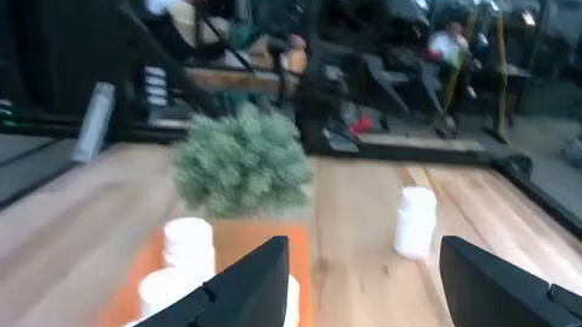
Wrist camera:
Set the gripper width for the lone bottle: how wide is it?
The span of the lone bottle from edge to edge is 4.3 cm.
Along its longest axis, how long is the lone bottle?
In real life, the lone bottle is about 8.2 cm long.
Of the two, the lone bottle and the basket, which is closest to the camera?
Between the basket and the lone bottle, the nearer to the camera turns out to be the basket.
